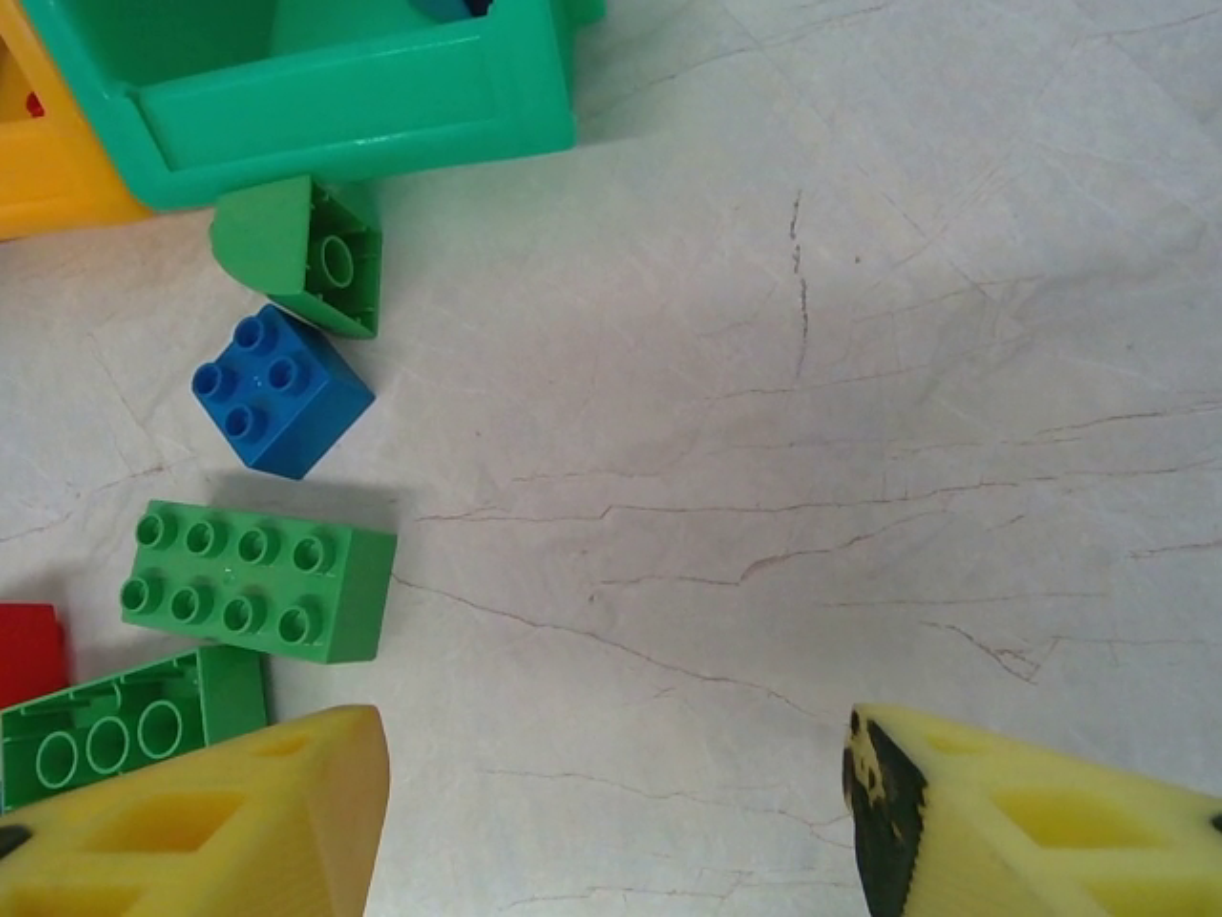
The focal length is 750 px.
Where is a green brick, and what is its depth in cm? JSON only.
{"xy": [270, 583], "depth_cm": 17.6}
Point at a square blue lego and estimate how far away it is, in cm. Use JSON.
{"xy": [281, 396], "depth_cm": 18.5}
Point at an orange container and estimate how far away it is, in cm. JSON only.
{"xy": [62, 182], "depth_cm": 20.0}
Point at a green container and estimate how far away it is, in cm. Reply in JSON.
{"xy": [214, 96], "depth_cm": 17.7}
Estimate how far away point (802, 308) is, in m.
0.17
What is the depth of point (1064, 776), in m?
0.07
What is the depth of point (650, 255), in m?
0.18
